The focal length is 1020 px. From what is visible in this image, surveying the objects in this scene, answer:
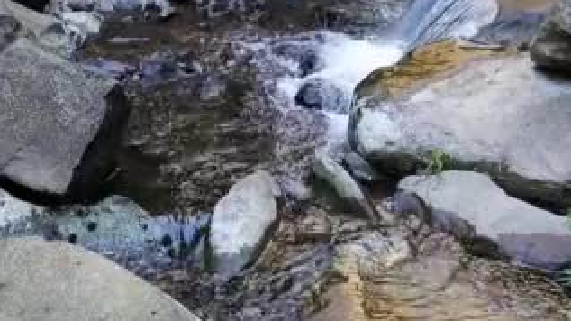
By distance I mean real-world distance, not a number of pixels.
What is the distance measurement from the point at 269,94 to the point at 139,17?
5.97 feet

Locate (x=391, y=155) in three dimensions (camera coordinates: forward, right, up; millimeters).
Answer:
(5109, 529, 22)

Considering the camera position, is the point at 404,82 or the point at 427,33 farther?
the point at 427,33

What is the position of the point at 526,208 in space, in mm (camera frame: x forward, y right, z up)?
(4648, 1086, -216)

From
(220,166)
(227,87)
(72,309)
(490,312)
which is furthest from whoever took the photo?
(227,87)

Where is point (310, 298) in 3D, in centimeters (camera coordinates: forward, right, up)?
(428, 11, -58)

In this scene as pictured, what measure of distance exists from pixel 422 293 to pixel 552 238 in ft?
2.05

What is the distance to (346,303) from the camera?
4.24m

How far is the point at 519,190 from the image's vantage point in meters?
4.88

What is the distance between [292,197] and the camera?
4988mm

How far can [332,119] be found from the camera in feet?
19.2

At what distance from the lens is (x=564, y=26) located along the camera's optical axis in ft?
16.3

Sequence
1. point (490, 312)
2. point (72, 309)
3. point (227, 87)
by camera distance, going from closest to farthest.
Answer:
1. point (72, 309)
2. point (490, 312)
3. point (227, 87)

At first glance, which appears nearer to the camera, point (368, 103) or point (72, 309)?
point (72, 309)

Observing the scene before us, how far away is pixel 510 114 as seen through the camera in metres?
5.07

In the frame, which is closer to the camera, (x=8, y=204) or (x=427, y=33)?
(x=8, y=204)

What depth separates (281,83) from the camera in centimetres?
641

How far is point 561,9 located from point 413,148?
3.16ft

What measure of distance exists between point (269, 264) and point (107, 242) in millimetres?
777

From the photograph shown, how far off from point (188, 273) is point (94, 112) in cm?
99

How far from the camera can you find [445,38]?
625cm

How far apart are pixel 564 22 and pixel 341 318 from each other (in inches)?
74.5

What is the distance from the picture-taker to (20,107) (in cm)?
487
